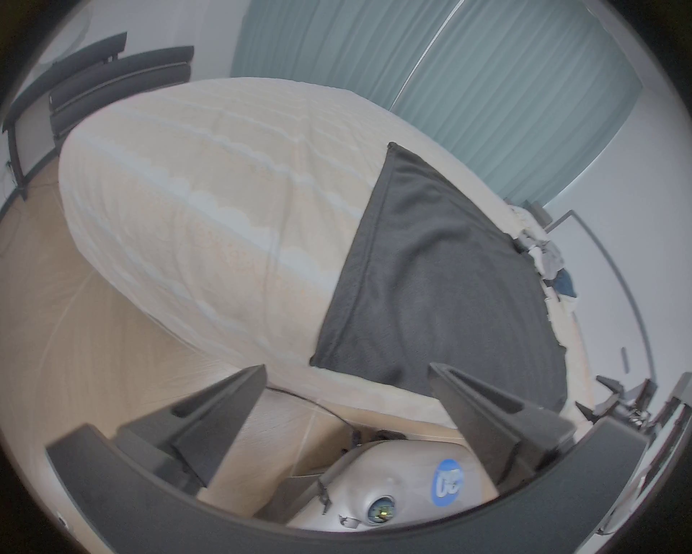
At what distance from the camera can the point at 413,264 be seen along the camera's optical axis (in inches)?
6.17

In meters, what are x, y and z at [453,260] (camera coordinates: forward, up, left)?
(0.193, 0.019, -0.122)

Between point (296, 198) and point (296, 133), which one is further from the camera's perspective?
point (296, 133)

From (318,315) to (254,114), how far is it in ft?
0.95

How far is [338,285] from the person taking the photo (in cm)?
12.2

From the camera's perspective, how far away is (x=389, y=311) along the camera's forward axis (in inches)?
5.01

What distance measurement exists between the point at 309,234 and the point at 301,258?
0.83 inches

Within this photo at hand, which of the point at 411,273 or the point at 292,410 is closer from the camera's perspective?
the point at 411,273

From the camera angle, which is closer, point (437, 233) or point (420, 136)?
point (437, 233)

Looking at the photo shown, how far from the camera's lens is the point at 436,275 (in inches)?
6.51

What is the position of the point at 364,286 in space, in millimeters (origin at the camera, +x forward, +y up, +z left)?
(128, -7, -13)

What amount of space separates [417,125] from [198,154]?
1.76 meters

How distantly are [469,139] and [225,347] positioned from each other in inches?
76.93

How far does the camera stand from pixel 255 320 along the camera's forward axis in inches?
4.61

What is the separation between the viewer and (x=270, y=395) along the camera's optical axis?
40.5cm

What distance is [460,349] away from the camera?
0.14m

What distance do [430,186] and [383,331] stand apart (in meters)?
0.28

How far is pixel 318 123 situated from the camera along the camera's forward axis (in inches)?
10.20

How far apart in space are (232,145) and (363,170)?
0.15m

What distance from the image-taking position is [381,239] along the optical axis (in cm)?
15.5

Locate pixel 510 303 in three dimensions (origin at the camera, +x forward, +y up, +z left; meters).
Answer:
(0.227, -0.040, -0.253)

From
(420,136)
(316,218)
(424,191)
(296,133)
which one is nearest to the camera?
(316,218)

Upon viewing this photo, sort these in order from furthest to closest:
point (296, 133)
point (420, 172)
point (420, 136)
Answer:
1. point (420, 136)
2. point (420, 172)
3. point (296, 133)
